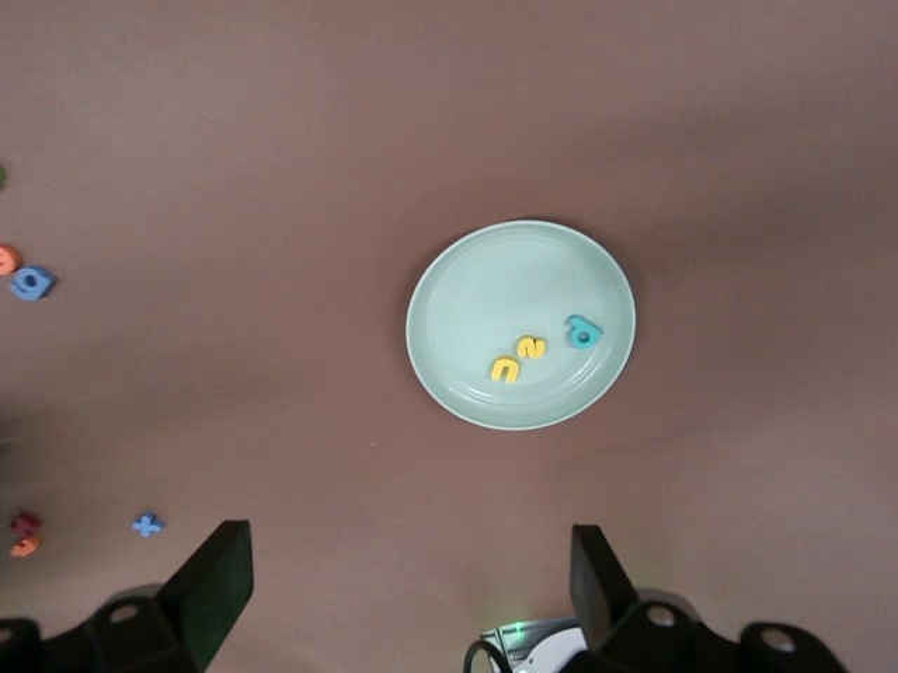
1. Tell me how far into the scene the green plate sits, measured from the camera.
approx. 47.0 cm
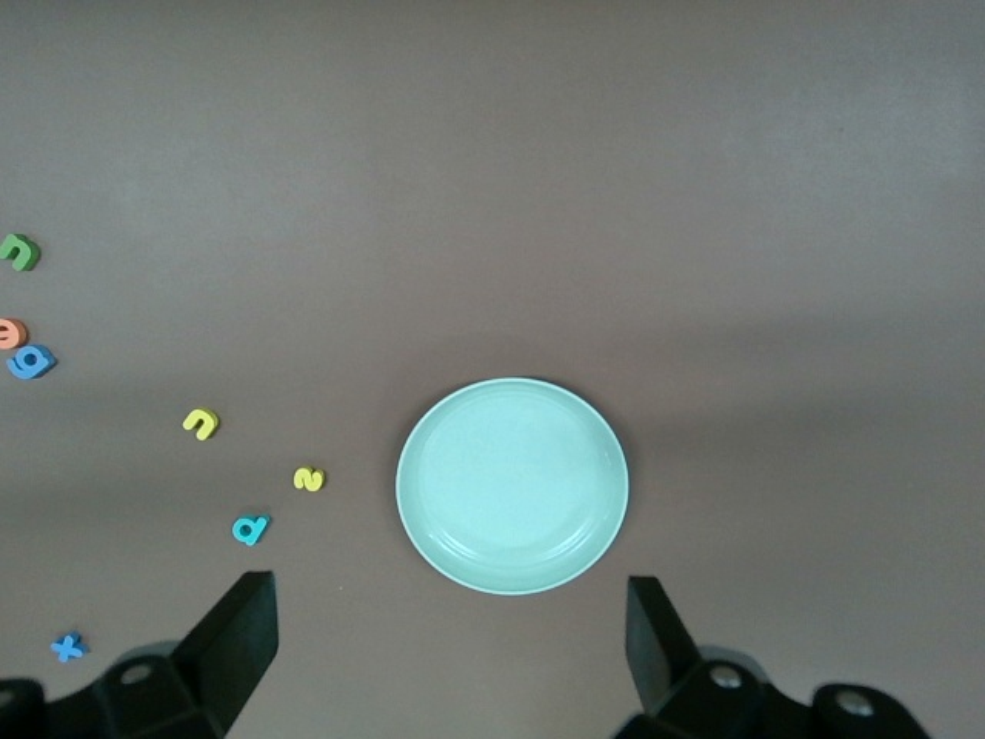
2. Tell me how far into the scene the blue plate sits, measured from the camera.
approx. 52.5 cm
